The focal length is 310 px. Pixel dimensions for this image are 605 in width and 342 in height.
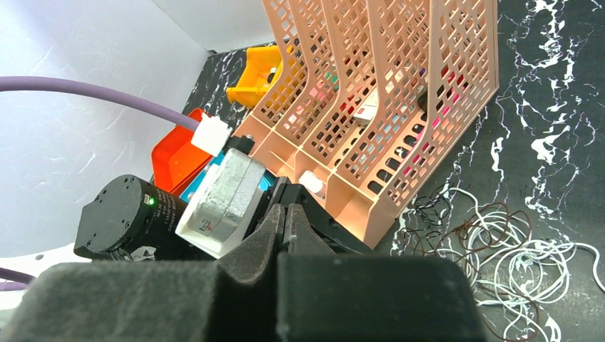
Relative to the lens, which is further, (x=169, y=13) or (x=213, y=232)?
(x=169, y=13)

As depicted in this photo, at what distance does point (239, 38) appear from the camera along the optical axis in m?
0.89

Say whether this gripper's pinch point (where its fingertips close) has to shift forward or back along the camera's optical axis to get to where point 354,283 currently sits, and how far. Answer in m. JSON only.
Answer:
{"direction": "back", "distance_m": 0.117}

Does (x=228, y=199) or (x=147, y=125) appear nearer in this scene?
(x=228, y=199)

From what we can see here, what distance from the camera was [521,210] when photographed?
1.264ft

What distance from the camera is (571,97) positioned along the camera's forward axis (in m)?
0.41

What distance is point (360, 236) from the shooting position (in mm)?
473

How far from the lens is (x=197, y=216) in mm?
166

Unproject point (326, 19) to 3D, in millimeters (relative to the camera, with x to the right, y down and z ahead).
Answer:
(31, -205, 408)

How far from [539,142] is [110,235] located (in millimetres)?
491

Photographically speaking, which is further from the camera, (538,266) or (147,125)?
(147,125)

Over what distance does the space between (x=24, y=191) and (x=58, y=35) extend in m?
0.36

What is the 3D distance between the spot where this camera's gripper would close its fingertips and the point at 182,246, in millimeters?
121

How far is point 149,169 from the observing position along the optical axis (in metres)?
0.90

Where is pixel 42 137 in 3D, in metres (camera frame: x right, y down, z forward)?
(-0.589, -0.082, 0.691)

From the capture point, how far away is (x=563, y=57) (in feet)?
1.43

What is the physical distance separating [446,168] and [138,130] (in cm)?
79.4

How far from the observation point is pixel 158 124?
90.7 cm

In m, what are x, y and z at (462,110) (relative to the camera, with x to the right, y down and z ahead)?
(0.221, -0.089, 0.426)

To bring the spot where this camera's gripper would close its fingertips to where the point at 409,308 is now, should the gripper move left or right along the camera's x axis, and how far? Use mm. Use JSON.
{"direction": "right", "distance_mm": 18}

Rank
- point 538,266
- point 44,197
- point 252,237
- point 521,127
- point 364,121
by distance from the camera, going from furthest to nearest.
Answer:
point 44,197 → point 364,121 → point 521,127 → point 538,266 → point 252,237

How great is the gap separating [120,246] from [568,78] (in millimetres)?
559

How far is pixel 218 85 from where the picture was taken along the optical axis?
34.40 inches

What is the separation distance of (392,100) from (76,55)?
743 mm

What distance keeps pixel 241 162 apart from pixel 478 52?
357 mm

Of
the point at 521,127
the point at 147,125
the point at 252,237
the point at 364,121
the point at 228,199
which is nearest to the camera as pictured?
the point at 252,237

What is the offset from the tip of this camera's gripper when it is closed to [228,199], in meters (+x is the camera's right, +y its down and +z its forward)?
(-0.032, -0.004, 0.017)
